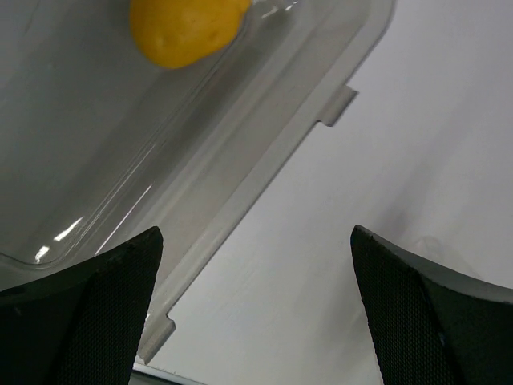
Question: How far is the yellow fruit from where the fingertips are?
Answer: 0.145 meters.

